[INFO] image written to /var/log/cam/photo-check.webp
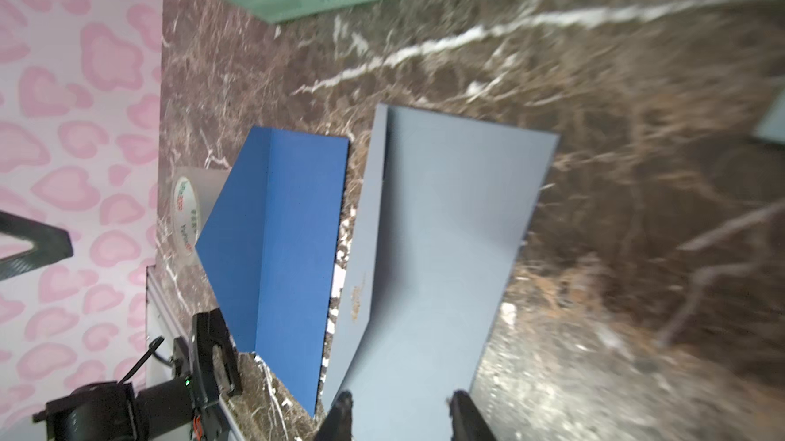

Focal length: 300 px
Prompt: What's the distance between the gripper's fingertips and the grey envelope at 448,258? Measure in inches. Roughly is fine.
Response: 3 inches

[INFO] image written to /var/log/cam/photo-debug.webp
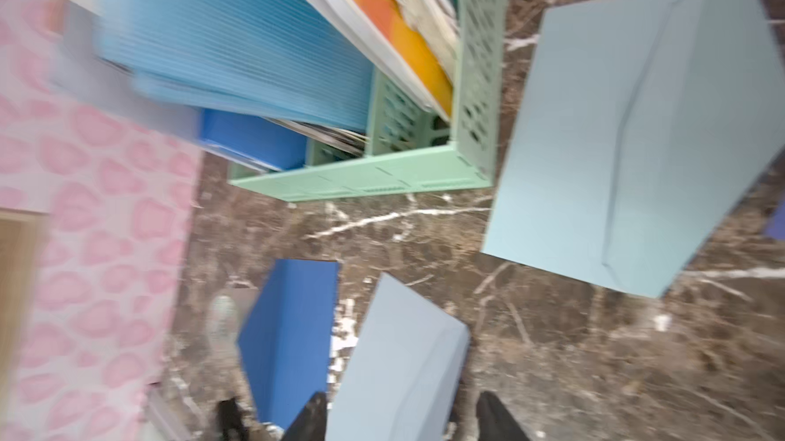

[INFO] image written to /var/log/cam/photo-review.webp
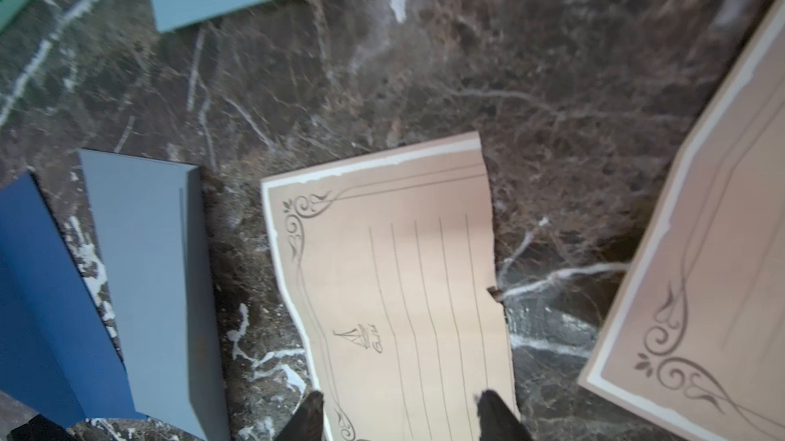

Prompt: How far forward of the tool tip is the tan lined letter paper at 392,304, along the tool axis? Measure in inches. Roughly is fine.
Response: 3 inches

